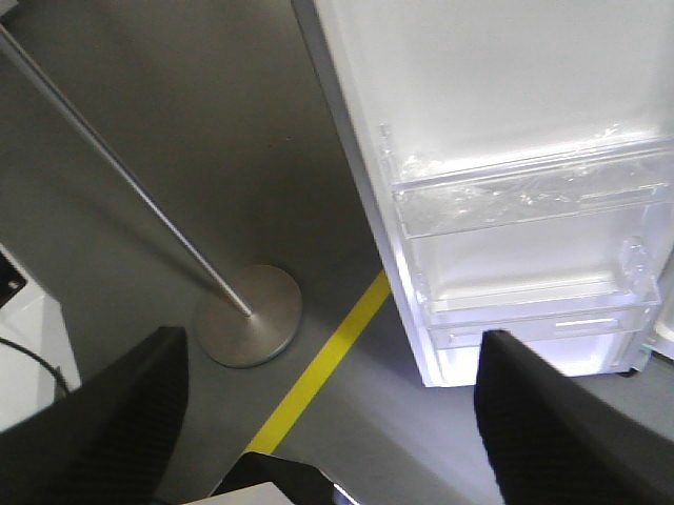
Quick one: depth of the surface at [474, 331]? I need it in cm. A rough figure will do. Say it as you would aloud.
seventy-three centimetres
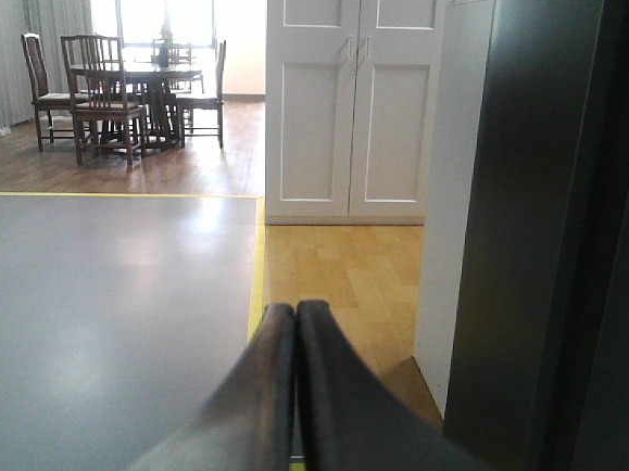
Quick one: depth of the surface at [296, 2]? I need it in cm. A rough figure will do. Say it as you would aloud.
two hundred thirty-three centimetres
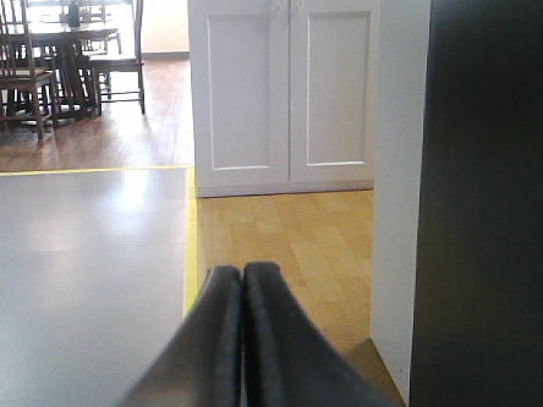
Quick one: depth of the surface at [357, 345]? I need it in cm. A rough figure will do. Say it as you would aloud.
one hundred sixty-nine centimetres
